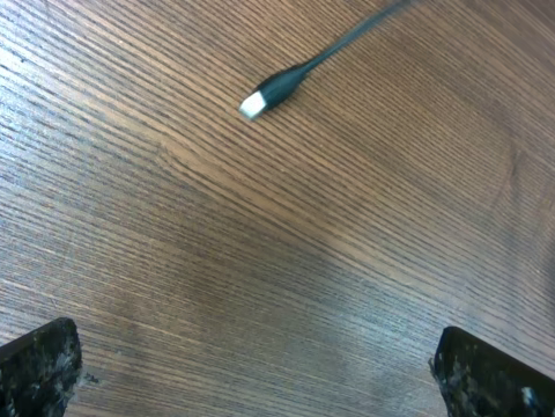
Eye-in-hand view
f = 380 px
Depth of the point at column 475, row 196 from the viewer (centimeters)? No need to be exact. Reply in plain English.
Somewhere near 20 cm.

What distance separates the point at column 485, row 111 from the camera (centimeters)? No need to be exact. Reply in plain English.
Maybe 20 cm.

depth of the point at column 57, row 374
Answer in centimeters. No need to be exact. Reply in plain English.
The depth is 8 cm.

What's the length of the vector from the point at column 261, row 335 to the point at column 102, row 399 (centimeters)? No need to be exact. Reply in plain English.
That's roughly 7 cm.

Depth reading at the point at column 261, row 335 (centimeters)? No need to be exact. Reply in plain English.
Roughly 16 cm.

